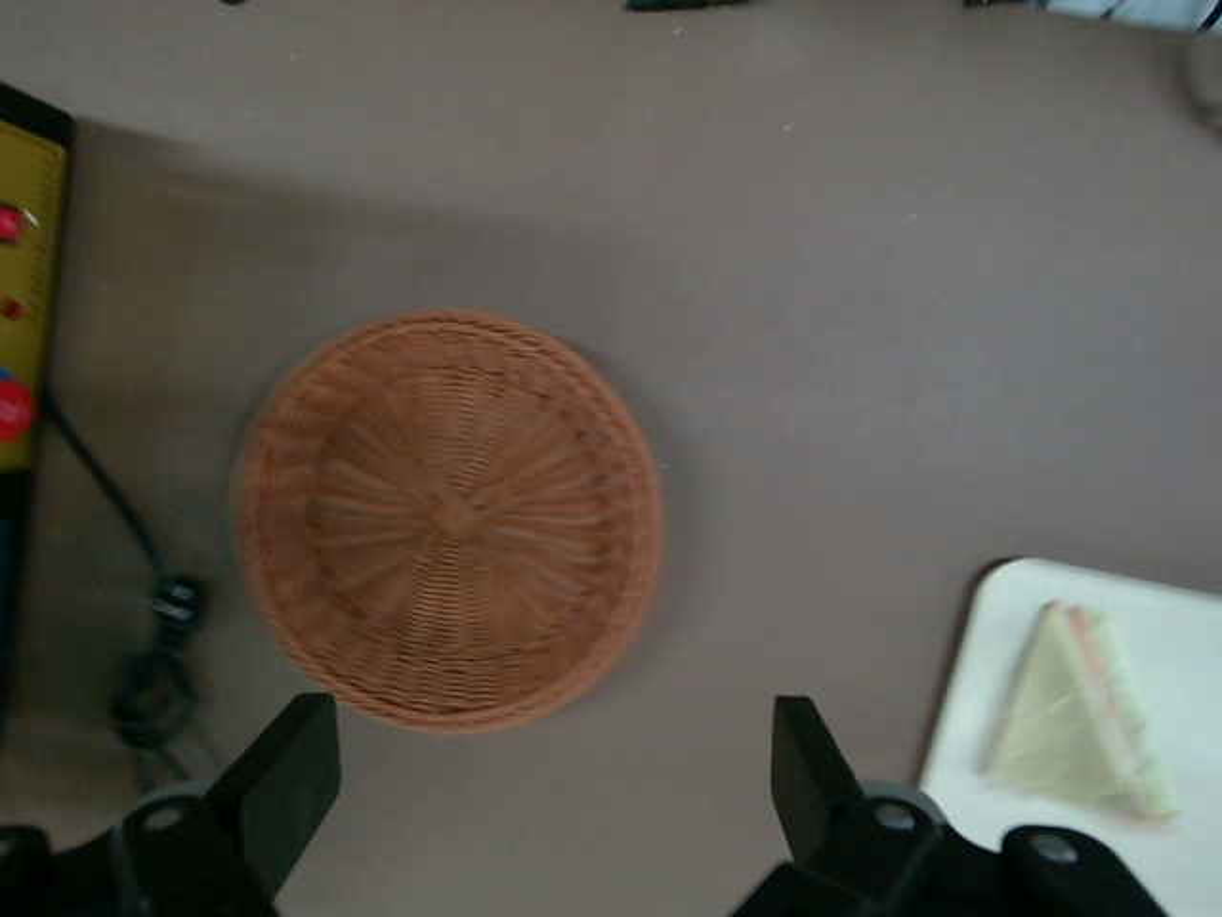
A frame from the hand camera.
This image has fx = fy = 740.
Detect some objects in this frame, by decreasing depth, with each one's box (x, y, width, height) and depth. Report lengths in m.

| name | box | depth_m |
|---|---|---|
| black power cable | [42, 394, 164, 395] | 0.575 |
| white cutting board | [920, 560, 302, 357] | 0.556 |
| round wicker basket | [237, 311, 426, 421] | 0.545 |

